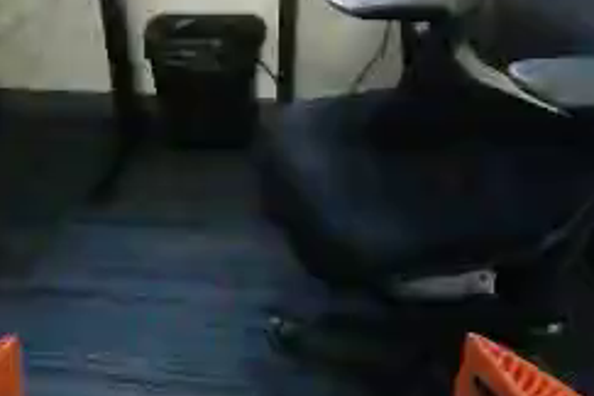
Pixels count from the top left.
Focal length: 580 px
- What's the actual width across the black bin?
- 0.32 metres
